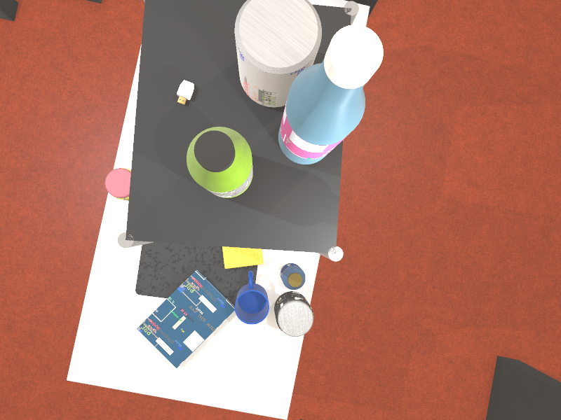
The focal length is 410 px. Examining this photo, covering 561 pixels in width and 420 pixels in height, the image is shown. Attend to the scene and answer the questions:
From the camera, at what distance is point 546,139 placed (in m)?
2.046

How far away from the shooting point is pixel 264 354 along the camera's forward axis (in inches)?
39.21

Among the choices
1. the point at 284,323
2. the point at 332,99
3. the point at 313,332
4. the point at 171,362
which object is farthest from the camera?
the point at 313,332

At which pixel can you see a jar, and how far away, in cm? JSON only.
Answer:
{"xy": [293, 313], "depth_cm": 89.1}

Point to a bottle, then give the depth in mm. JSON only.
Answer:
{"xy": [292, 276], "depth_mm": 897}

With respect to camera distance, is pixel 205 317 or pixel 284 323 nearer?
pixel 284 323

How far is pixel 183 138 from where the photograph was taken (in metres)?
0.448

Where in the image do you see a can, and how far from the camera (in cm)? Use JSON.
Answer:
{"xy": [275, 46], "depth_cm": 34.5}

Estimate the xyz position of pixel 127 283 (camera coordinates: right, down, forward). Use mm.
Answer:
(-364, 174, 981)

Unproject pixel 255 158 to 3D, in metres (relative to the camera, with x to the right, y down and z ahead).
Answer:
(-0.027, -0.056, 0.452)

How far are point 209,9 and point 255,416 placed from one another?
1888mm

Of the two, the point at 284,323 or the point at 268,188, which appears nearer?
the point at 268,188

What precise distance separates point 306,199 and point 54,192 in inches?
70.78

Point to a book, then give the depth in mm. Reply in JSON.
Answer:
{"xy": [186, 318], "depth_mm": 967}

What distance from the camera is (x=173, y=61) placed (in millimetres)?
449

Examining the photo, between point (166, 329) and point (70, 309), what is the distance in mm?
1170

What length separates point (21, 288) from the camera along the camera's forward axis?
187.8 centimetres

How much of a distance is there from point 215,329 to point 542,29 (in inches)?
85.40

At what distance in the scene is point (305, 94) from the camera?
29.0cm

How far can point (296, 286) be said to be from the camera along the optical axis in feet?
2.943

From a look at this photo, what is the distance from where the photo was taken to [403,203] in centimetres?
199.4
